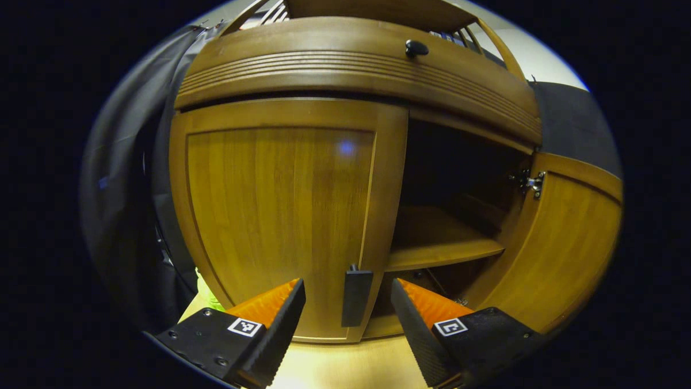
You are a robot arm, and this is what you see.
Next, the distance between point (201, 205) and the ribbed moulding at (349, 68). No need to be exact.
Answer:
~23 cm
If I'm looking through this camera, how far away is the ribbed moulding at (349, 68)? No need to be exact.
Answer:
~14 cm
How far does point (311, 210) lie from the point of view of this shot? No need to be exact.
Answer:
~18 cm
Does the camera see point (392, 213) from a shorter distance than point (350, 151)?
Answer:
no
Work out how far point (385, 183) is from the camera's viewpoint. No need to be exact.
Answer:
~18 cm
What's the range from the camera to point (256, 69)? No need to be exact.
Answer:
~13 cm
How far from the camera would you say point (201, 205) is? No need to be exact.
Answer:
~17 cm
Compute the depth of point (392, 100) in camera coordinates. No need to be exact.
Answer:
~15 cm
